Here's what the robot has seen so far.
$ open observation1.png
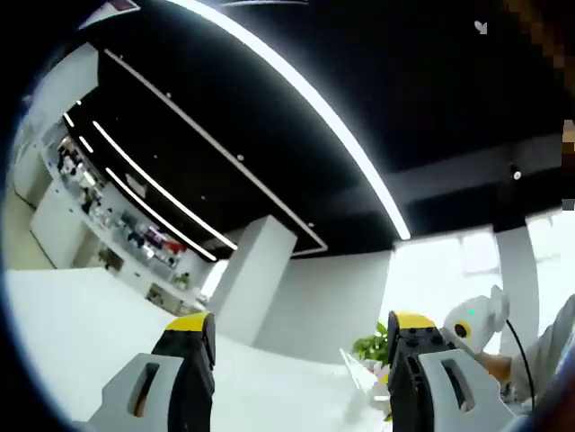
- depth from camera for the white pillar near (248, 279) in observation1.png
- It's roughly 281cm from the lens.
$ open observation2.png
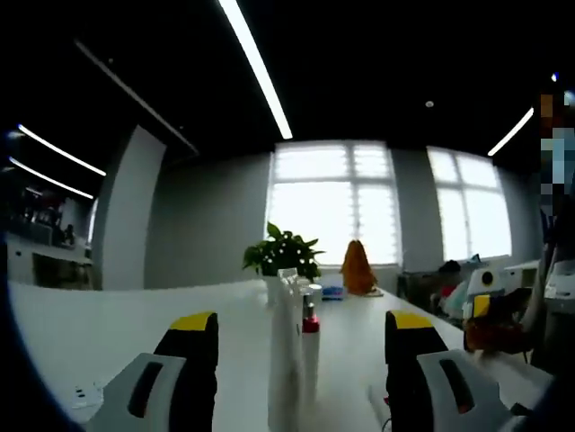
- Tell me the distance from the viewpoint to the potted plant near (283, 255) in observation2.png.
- I'd say 84cm.
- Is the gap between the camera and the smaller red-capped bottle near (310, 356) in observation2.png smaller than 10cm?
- no
